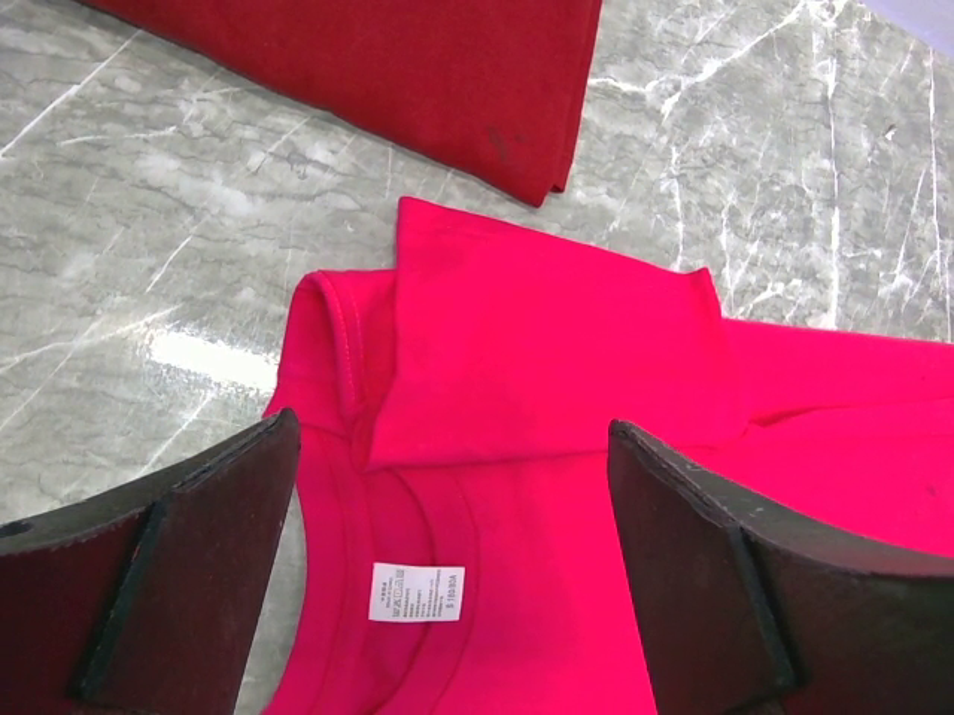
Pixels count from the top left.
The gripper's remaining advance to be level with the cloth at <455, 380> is 80 millimeters.
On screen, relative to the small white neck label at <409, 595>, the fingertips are higher.
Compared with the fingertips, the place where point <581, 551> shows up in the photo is lower.
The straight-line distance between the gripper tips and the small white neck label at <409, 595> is 145 millimeters.
